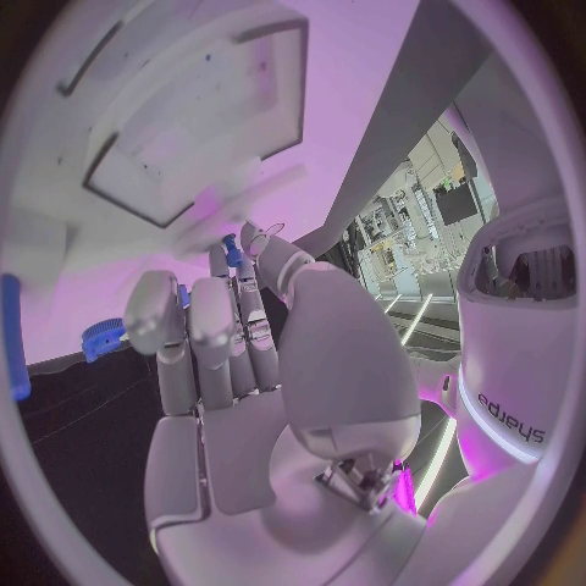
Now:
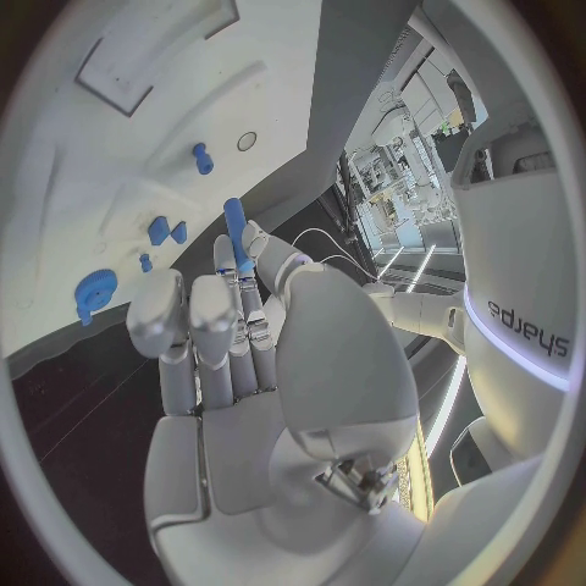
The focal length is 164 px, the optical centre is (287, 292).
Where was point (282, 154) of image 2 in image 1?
[302, 231]
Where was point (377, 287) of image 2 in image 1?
hidden
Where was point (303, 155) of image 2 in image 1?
[319, 229]
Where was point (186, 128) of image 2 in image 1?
[219, 222]
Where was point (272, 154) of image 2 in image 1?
[294, 233]
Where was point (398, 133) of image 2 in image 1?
[401, 186]
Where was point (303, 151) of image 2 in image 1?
[320, 227]
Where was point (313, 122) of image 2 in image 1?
[335, 205]
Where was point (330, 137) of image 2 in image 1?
[346, 212]
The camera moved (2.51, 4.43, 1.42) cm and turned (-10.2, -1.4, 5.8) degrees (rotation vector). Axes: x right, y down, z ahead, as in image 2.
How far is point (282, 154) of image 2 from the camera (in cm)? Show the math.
Match in image 1: (302, 231)
Lens distortion: too large to triangulate
Estimated depth ≈ 20.6 cm
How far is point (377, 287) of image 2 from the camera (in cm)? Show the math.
Match in image 1: hidden, so can't triangulate
Estimated depth ≈ 43.6 cm
